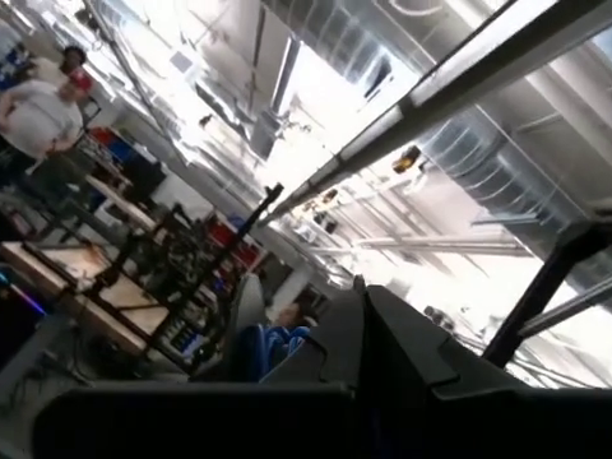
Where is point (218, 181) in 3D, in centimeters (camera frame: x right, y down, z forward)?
(-109.5, -60.3, 527.1)

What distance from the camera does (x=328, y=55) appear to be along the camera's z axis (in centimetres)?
259.7

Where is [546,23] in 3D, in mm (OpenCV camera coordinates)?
(630, -540, 1050)

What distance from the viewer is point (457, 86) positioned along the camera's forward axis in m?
1.505

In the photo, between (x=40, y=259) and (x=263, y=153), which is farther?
(x=263, y=153)

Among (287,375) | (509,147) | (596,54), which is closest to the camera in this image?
(287,375)

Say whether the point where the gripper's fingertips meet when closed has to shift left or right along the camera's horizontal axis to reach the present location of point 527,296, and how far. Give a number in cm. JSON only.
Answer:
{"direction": "right", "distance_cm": 38.1}

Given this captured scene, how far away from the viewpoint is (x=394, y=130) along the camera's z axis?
84.30 inches

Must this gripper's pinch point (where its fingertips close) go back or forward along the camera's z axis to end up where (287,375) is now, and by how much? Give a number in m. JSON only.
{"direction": "back", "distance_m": 0.047}

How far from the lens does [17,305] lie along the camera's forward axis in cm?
207.8

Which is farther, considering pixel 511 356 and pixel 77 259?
pixel 77 259

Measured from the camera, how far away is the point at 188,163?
207.48 inches

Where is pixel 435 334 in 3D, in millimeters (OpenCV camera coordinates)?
(24, 19, 74)

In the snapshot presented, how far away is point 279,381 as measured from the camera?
0.060 m

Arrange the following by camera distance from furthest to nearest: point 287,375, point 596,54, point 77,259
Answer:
point 77,259 > point 596,54 > point 287,375

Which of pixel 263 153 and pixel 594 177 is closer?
pixel 594 177

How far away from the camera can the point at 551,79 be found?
204.6cm

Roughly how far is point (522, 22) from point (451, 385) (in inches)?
52.82

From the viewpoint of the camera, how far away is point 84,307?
189.0cm

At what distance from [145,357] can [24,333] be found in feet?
2.071

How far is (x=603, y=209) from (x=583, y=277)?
1.527ft

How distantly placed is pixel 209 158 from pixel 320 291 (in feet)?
7.150

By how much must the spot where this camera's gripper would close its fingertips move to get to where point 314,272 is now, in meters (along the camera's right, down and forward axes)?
(0.095, 0.511, 5.035)

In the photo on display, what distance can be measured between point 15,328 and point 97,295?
41.6 cm

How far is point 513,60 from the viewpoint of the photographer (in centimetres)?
121.9

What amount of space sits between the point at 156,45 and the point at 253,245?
2.631 m

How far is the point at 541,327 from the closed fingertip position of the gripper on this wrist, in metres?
0.703
